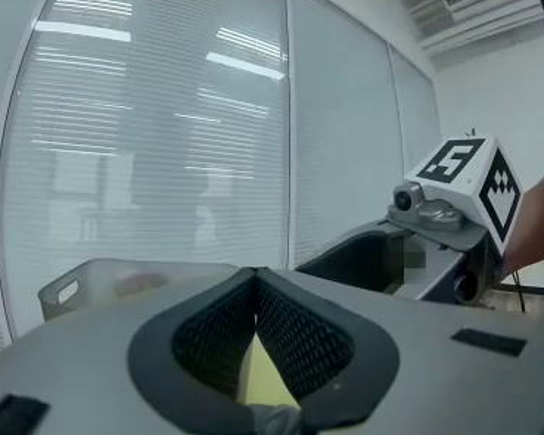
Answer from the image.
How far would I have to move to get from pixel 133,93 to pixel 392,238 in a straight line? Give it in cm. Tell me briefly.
The straight-line distance between pixel 133,93 and pixel 392,238 is 80.6 centimeters.

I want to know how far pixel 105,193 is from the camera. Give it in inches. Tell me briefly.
Relative to the camera, pixel 105,193 sits at a depth of 23.4 inches.

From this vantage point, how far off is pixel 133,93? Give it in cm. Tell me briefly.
The range from the camera to pixel 133,93 is 57.8 centimeters.

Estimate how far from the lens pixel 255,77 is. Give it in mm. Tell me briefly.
Pixel 255,77 appears at a camera distance of 801 millimeters.

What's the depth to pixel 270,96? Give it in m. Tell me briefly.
The distance between the lens and pixel 270,96 is 0.851 meters.

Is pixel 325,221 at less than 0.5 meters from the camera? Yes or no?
No

